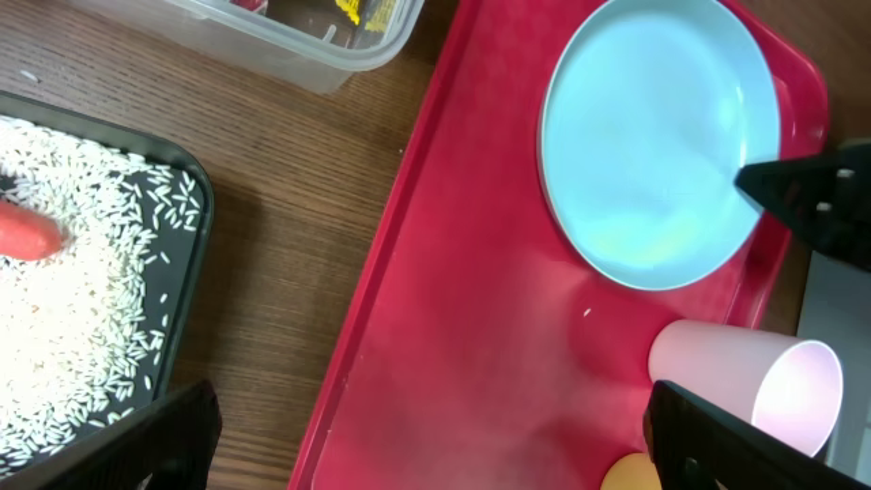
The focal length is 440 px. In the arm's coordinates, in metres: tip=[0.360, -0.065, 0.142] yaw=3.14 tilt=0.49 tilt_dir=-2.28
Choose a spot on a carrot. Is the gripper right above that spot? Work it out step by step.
Carrot: at (31, 240)
Where the gripper would land: (341, 282)
Gap right in the image: about -0.126 m
Gap up in the image: about 0.027 m
Image right, in the arm's axes = (cos(yaw), sin(yaw)) = (cos(3.14), sin(3.14)) = (-1.000, 0.002)
Image up, in the arm's axes = (-sin(yaw), cos(yaw)) = (-0.002, -1.000)
Move = gap right * image right + gap up * image up = -0.126 * (-1.000, 0.002) + 0.027 * (-0.002, -1.000) = (0.126, -0.027) m
New position = tip + move = (0.360, -0.065) + (0.126, -0.027) = (0.486, -0.092) m
Distance to move = sqrt(0.126^2 + (-0.027)^2) = 0.129 m
Lined up (within 0.02 m)? 0.129 >= 0.02, so no
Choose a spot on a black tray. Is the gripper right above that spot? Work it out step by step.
Black tray: at (170, 279)
Where the gripper would land: (341, 282)
Gap right in the image: about -0.081 m
Gap up in the image: about 0.006 m
Image right, in the arm's axes = (cos(yaw), sin(yaw)) = (cos(3.14), sin(3.14)) = (-1.000, 0.002)
Image up, in the arm's axes = (-sin(yaw), cos(yaw)) = (-0.002, -1.000)
Move = gap right * image right + gap up * image up = -0.081 * (-1.000, 0.002) + 0.006 * (-0.002, -1.000) = (0.081, -0.006) m
New position = tip + move = (0.360, -0.065) + (0.081, -0.006) = (0.441, -0.071) m
Distance to move = sqrt(0.081^2 + (-0.006)^2) = 0.081 m
Lined up (within 0.02 m)? 0.081 >= 0.02, so no
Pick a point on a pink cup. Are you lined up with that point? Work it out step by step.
Pink cup: at (766, 374)
Where the gripper would land: (341, 282)
Gap right in the image: about 0.212 m
Gap up in the image: about -0.047 m
Image right, in the arm's axes = (cos(yaw), sin(yaw)) = (cos(3.14), sin(3.14)) = (-1.000, 0.002)
Image up, in the arm's axes = (-sin(yaw), cos(yaw)) = (-0.002, -1.000)
Move = gap right * image right + gap up * image up = 0.212 * (-1.000, 0.002) + (-0.047) * (-0.002, -1.000) = (-0.212, 0.047) m
New position = tip + move = (0.360, -0.065) + (-0.212, 0.047) = (0.148, -0.018) m
Distance to move = sqrt((-0.212)^2 + 0.047^2) = 0.217 m
Lined up (within 0.02 m)? 0.217 >= 0.02, so no
